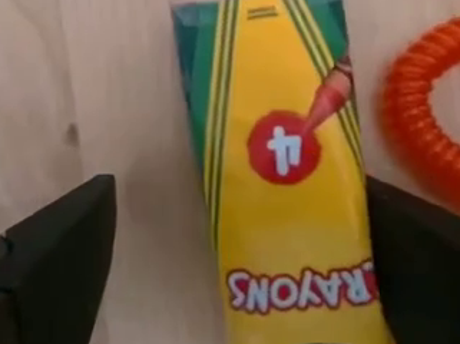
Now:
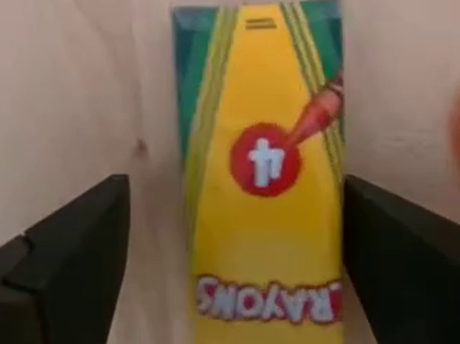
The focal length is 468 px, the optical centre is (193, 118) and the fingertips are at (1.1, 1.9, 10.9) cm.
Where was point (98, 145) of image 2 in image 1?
[30, 135]
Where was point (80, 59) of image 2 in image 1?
[12, 52]
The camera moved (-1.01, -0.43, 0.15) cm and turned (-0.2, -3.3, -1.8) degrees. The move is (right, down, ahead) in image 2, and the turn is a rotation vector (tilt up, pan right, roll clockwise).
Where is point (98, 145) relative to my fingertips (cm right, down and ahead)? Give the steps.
Same point in image 1: (30, 135)
Lens distortion: small
Corrected for the turn = (30, 135) rotated by (0.2, 3.3, 1.8) degrees = (59, 128)
Parallax in x = 59 - 98 = -39 px
Pixels from centre = 59 - 193 = -134 px
Depth = (focal length * move right - pixels from centre * move ahead) / parallax = (468 * (-1.01) - (-134) * 0.15) / (-39) = (-472.68 - (-20.1)) / (-39) = -452.58 / (-39) = 11.6 cm
Right of the camera = (x - centre x) * depth / focal length = (98 - 193) * 11.6 / 468 = -2.4 cm
Down from the camera = (y - centre y) * depth / focal length = (145 - 118) * 11.6 / 468 = 0.7 cm
Offset = (right, down, depth) - fingertips = (-2.4, 0.7, 11.6) - (1.1, 1.9, 10.9) = (-3.5, -1.2, 0.7) cm
Between the fingers? maybe
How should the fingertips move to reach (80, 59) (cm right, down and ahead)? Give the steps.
Same point in image 1: (12, 52)
Lens distortion: small
Corrected for the turn = (12, 52) rotated by (0.2, 3.3, 1.8) degrees = (44, 47)
Parallax in x = 44 - 80 = -36 px
Pixels from centre = 44 - 193 = -149 px
Depth = (focal length * move right - pixels from centre * move ahead) / parallax = (468 * (-1.01) - (-149) * 0.15) / (-36) = (-472.68 - (-22.35)) / (-36) = -450.33 / (-36) = 12.5 cm
Right of the camera = (x - centre x) * depth / focal length = (80 - 193) * 12.5 / 468 = -3.0 cm
Down from the camera = (y - centre y) * depth / focal length = (59 - 118) * 12.5 / 468 = -1.6 cm
Offset = (right, down, depth) - fingertips = (-3.0, -1.6, 12.5) - (1.1, 1.9, 10.9) = (-4.1, -3.5, 1.6) cm
Between the fingers? no
